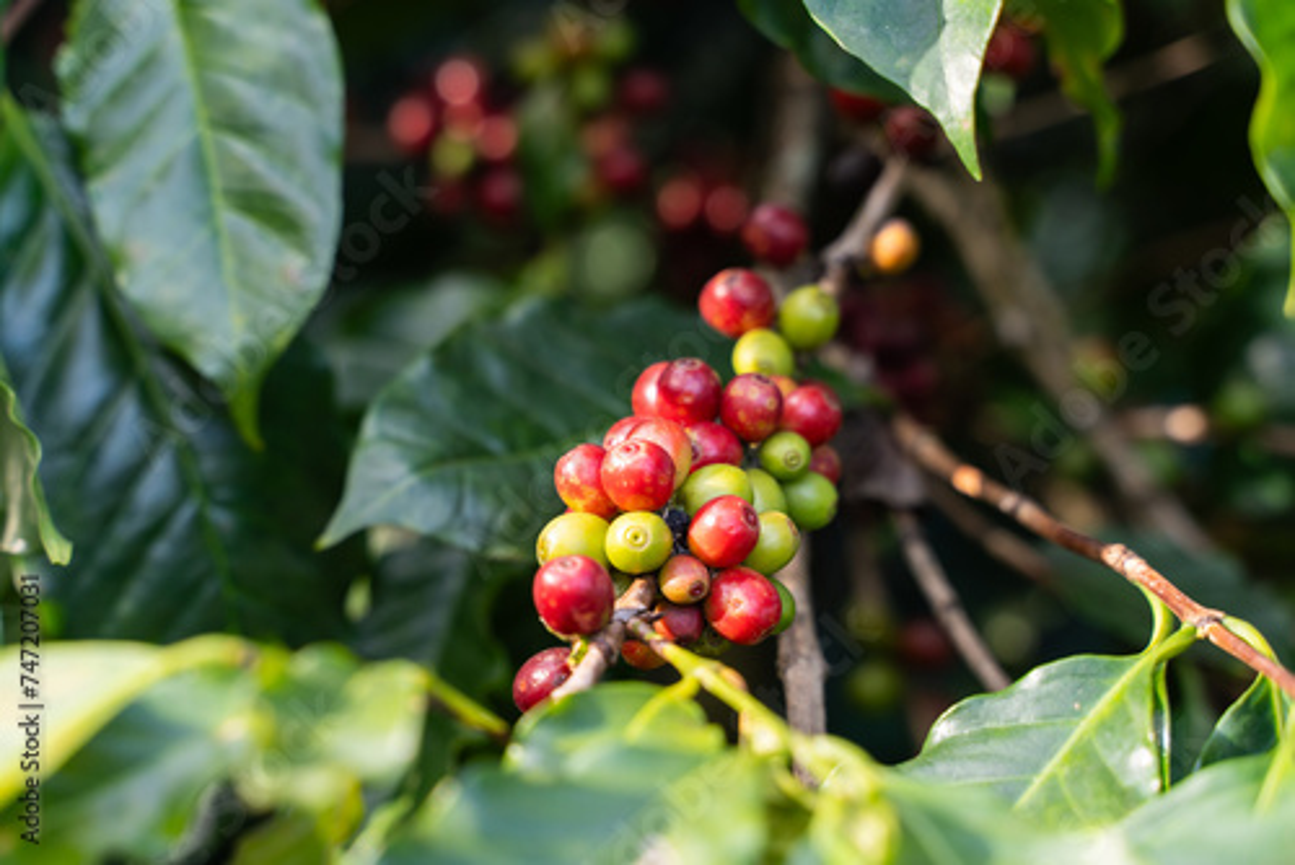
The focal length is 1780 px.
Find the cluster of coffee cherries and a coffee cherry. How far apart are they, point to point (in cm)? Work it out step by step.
Cluster of coffee cherries: pixel (695, 488), depth: about 30.1 cm
Coffee cherry: pixel (742, 604), depth: about 28.4 cm
Gap in the image plane: about 1.9 cm
Depth gap = 30.1 - 28.4 = 1.7 cm
Distance = sqrt(gap in the image plane^2 + depth gap^2) = sqrt(1.9^2 + 1.7^2) = 2.5 cm
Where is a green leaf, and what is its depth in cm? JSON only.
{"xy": [503, 420], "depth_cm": 36.1}
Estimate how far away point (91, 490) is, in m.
0.37
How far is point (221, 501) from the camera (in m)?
0.38
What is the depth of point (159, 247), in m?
0.36
